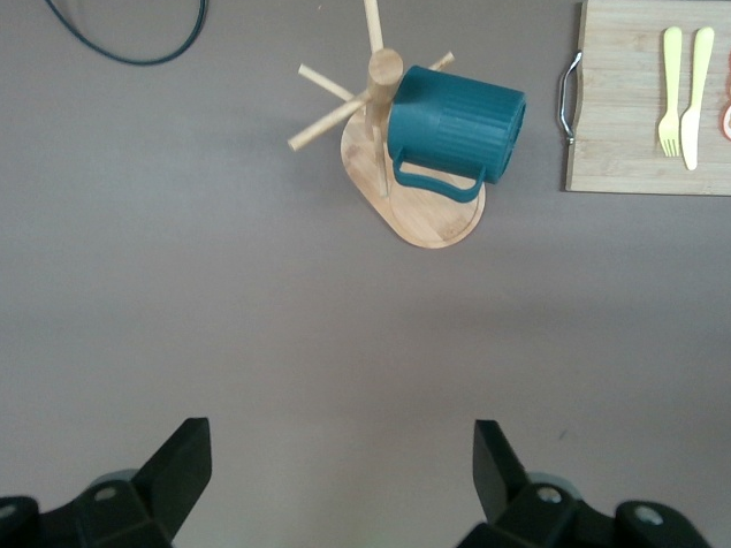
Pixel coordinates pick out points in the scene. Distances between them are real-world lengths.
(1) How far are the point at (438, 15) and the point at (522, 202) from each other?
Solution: 26.7 cm
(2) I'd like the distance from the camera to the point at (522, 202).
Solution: 61.0 cm
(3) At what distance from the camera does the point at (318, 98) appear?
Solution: 58.8 cm
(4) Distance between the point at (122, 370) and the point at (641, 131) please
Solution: 78.7 cm
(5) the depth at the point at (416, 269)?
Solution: 62.3 cm
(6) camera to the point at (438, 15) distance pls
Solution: 57.4 cm
